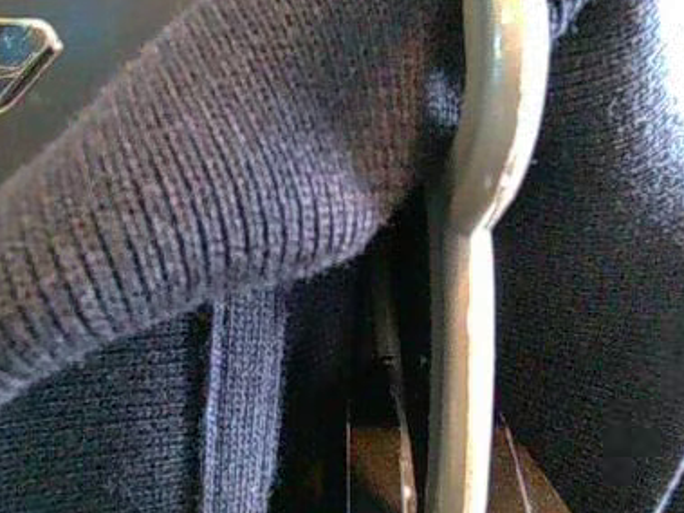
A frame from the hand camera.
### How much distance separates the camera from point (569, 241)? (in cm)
7.8 cm

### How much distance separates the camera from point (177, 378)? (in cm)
6.8 cm

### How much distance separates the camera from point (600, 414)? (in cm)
8.6 cm

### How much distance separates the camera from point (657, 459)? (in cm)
8.5 cm

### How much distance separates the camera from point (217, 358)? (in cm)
6.9 cm

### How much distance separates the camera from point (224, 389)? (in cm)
6.9 cm

